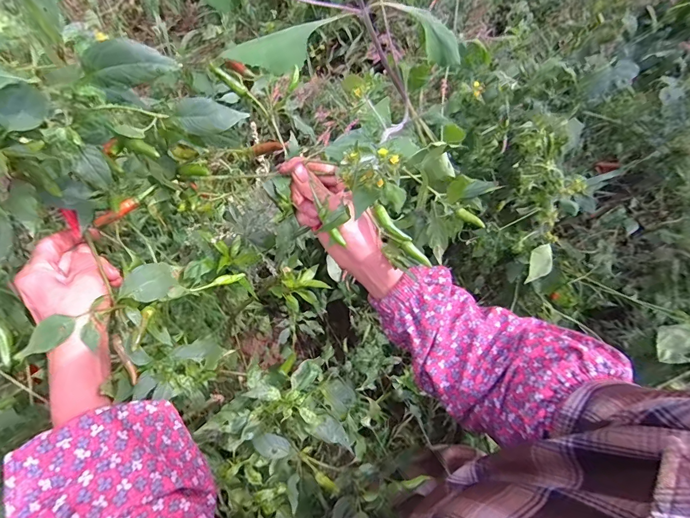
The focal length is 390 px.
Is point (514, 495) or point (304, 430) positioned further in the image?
point (304, 430)

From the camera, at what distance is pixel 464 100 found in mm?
832

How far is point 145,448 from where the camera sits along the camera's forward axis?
261mm

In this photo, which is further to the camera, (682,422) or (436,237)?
(436,237)

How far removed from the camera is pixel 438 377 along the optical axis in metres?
0.378

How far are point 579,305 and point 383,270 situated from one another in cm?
70.3

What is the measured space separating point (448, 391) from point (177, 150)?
0.331 metres

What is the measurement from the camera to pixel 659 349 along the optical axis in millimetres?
725

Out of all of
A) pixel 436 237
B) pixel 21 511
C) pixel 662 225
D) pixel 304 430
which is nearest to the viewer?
pixel 21 511

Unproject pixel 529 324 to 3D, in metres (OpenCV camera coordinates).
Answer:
(0.193, 0.069, 0.403)

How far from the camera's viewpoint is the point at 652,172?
0.763 meters

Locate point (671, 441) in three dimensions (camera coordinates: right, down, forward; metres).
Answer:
(0.175, 0.098, 0.207)

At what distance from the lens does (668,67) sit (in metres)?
0.844

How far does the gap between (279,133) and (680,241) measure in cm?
90.1

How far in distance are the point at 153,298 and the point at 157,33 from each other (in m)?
0.755

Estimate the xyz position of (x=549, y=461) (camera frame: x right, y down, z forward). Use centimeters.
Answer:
(14.2, 14.1, 26.7)

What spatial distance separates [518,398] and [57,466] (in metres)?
0.336

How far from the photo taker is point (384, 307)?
0.381 meters

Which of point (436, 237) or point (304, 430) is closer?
point (304, 430)

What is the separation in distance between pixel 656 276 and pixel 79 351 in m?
1.089

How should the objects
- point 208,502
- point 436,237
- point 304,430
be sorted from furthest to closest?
point 436,237
point 304,430
point 208,502

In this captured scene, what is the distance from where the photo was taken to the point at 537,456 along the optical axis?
0.883ft

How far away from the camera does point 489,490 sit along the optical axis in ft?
0.912
